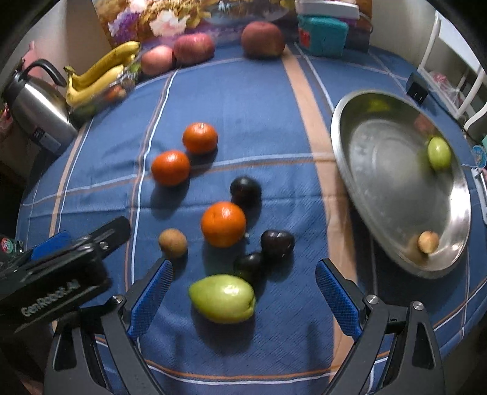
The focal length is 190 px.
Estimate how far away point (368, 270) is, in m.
0.137
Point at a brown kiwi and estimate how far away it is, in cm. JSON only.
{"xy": [173, 243], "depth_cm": 14.9}
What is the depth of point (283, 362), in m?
0.121
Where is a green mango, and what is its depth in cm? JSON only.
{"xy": [222, 298], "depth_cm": 11.8}
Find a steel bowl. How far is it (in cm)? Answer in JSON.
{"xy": [380, 188], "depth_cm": 15.8}
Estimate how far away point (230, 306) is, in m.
0.115
